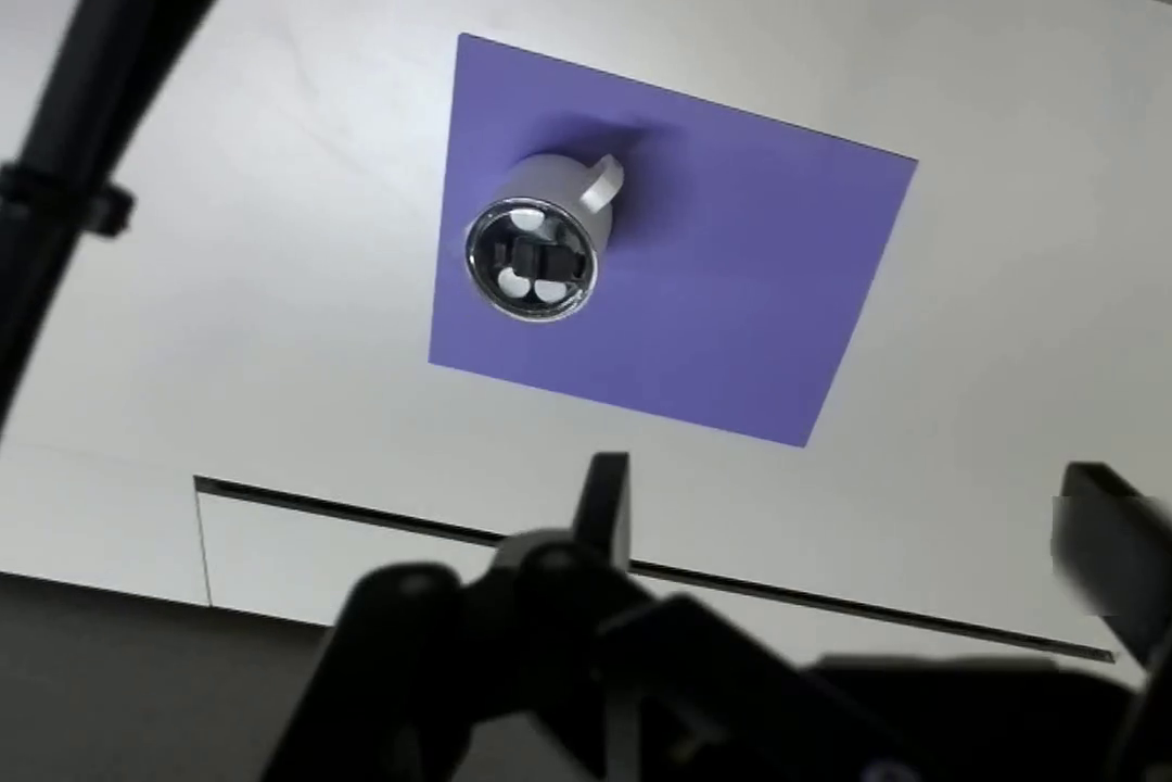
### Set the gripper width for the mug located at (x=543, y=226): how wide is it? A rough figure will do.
8 cm

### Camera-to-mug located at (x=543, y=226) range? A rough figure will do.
51 cm

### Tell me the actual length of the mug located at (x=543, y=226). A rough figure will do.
11 cm

